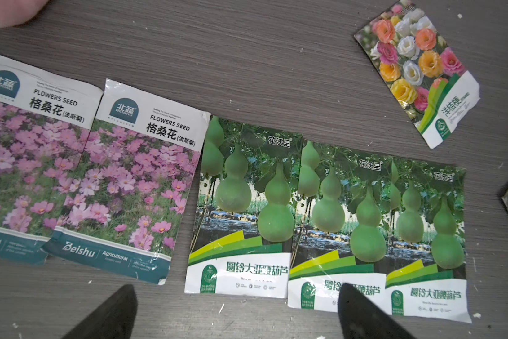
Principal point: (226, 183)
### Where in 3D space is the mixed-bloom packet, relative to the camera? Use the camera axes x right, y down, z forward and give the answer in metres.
(0.243, -0.134, 0.275)

